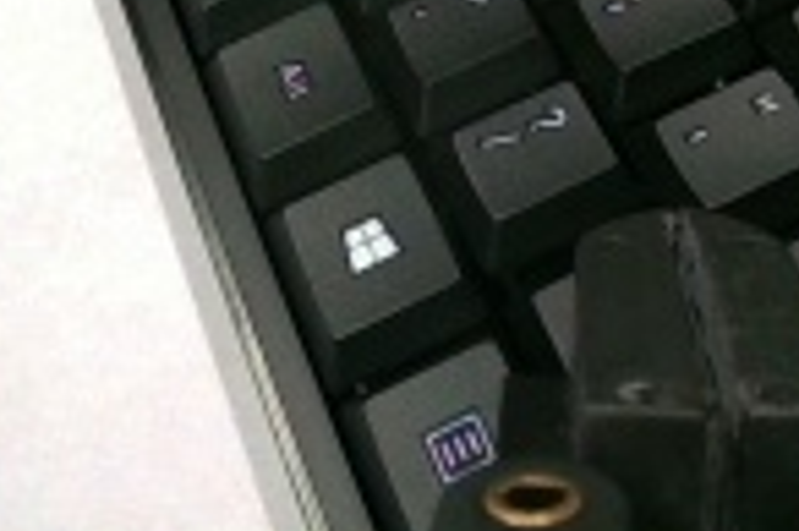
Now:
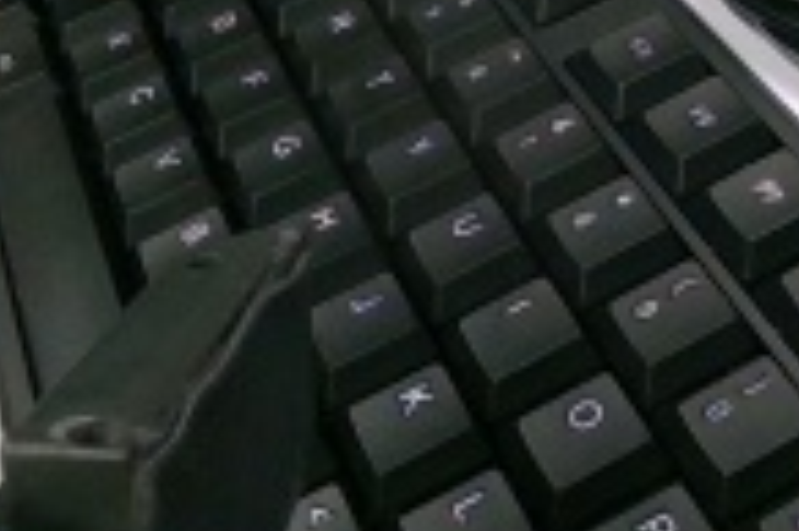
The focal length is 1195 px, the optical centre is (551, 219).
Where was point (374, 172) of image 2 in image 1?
out of view
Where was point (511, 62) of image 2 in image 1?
out of view
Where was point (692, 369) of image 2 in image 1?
out of view
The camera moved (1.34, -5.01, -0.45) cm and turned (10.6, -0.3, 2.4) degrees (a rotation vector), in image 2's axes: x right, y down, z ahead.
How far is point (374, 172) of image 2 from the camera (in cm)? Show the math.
Same point in image 1: out of view, so can't triangulate
Depth by eye ≈ 19.0 cm
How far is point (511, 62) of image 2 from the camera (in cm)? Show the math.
Same point in image 1: out of view, so can't triangulate
Depth by eye ≈ 20.1 cm
